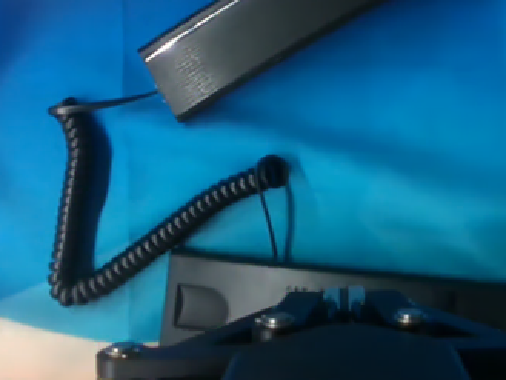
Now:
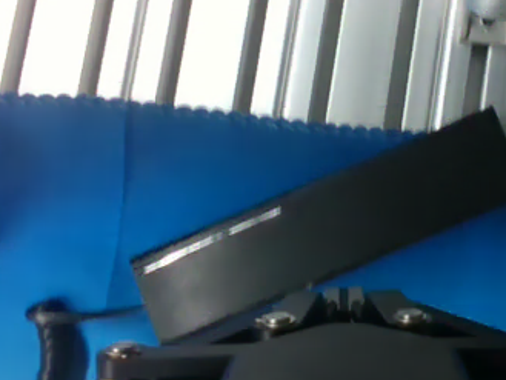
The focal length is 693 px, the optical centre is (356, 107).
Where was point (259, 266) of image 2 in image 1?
[255, 35]
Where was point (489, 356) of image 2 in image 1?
on the gripper
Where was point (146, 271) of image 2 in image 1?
[153, 55]
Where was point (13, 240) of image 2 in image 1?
[24, 51]
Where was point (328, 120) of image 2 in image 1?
out of view
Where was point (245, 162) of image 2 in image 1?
out of view
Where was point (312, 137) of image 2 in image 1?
out of view
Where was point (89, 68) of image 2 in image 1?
out of view
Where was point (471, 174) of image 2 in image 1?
out of view
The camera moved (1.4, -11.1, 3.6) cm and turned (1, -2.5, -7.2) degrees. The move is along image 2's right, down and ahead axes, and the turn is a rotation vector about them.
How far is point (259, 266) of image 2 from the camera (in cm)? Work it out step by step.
Match in image 1: (255, 35)
Lens distortion: small
Without the rotation = (255, 35) rotated by (-1, 2.5, 7.2) degrees = (295, 37)
Disparity in y = 37 − 266 = -229 px
Pixels from centre = 37 − 107 = -70 px
Depth = (focal length × move down − pixels from centre × move ahead) ÷ disparity = (693 × (-11.1) − (-70) × 3.6) ÷ (-229) = (-7692.3 − (-252)) ÷ (-229) = -7440.3 ÷ (-229) = 32.5 cm
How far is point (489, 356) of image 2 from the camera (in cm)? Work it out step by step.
Match in image 1: it moves with the camera, so can't triangulate
Depth by eye ≈ 11.5 cm
